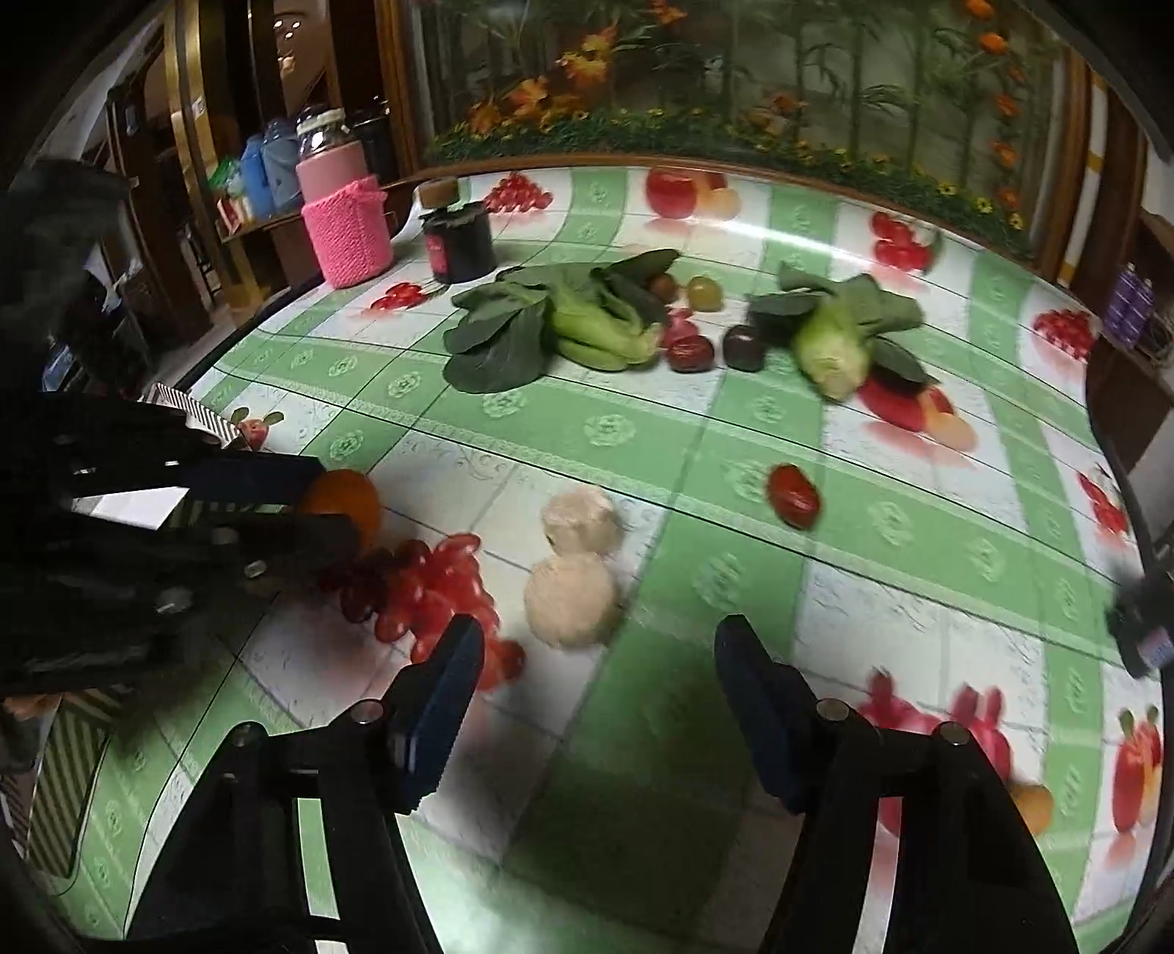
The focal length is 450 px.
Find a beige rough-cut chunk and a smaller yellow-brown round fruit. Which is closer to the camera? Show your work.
Beige rough-cut chunk: at (580, 521), depth ≈ 14.9 cm
Smaller yellow-brown round fruit: at (703, 293), depth ≈ 26.9 cm
Comparison: 14.9 < 26.9
Closer: beige rough-cut chunk
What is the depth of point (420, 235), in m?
0.43
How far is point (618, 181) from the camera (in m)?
0.35
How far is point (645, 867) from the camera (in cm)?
9.8
